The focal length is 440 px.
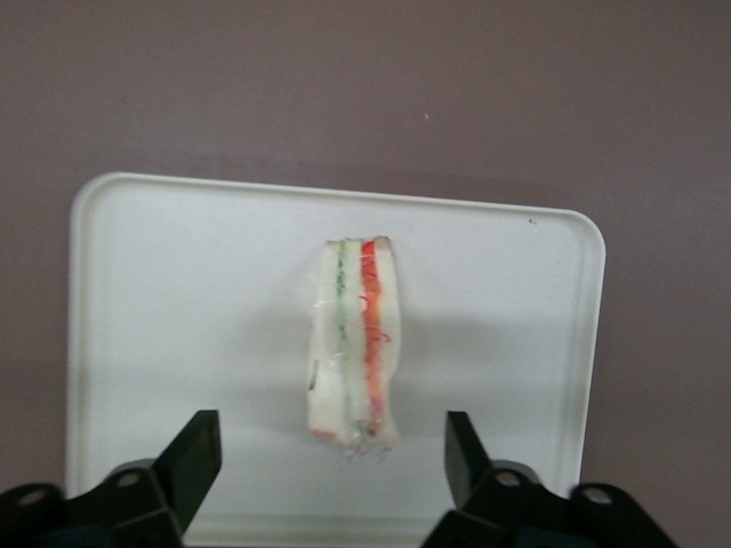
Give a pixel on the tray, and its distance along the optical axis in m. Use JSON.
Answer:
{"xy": [173, 297], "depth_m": 0.312}

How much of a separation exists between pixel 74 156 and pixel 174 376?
166 mm

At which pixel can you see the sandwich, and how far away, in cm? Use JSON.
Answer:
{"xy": [355, 344], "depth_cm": 28.7}

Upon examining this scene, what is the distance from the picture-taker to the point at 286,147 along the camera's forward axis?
0.313m

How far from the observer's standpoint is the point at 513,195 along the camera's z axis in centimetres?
32.8

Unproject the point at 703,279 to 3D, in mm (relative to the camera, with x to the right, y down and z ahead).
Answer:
(262, -1, 345)

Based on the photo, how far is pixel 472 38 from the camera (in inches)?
12.48

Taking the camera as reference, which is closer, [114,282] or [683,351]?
[114,282]

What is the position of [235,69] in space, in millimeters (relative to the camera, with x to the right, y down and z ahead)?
(-92, -147, 306)

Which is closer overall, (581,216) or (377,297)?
(377,297)

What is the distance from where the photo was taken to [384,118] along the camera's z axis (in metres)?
0.317

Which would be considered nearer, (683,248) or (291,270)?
(291,270)

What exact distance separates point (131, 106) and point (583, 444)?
0.417 metres

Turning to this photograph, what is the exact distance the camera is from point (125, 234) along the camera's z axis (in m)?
0.306

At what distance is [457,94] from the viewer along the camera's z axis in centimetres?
31.9

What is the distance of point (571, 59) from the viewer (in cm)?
32.4

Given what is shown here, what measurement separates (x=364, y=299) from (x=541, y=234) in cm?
14.6

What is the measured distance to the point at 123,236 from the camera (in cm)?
30.6

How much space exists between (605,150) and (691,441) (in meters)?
0.243
